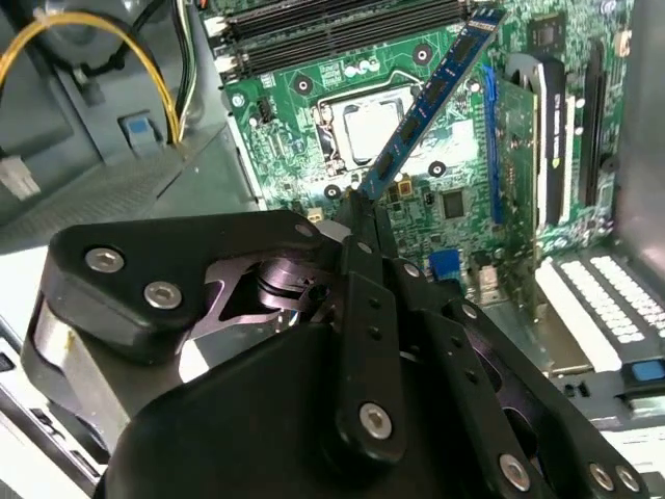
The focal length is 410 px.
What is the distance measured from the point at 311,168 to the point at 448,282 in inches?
4.75

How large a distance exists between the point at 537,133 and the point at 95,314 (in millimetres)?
206

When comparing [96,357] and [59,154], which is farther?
[59,154]

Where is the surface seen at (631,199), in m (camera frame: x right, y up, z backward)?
(0.203, 0.032, -0.275)

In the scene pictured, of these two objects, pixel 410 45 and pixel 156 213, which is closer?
pixel 156 213

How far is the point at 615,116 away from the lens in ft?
0.857

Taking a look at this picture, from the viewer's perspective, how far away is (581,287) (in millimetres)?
281

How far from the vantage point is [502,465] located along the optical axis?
0.214ft

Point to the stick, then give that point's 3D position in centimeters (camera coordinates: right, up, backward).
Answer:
[431, 99], at (4.1, 6.1, -16.9)

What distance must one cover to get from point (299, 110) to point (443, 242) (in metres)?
0.145

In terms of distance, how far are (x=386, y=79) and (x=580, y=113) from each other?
124 millimetres

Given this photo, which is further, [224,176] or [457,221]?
[457,221]

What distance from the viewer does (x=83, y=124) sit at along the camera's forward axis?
28.8cm

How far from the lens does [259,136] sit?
0.277 m

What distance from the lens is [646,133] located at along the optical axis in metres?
0.245

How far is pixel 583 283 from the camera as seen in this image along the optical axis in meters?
0.284

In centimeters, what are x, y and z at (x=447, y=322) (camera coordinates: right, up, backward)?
(2.8, -1.9, -10.1)

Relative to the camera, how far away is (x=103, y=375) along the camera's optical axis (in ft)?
0.220
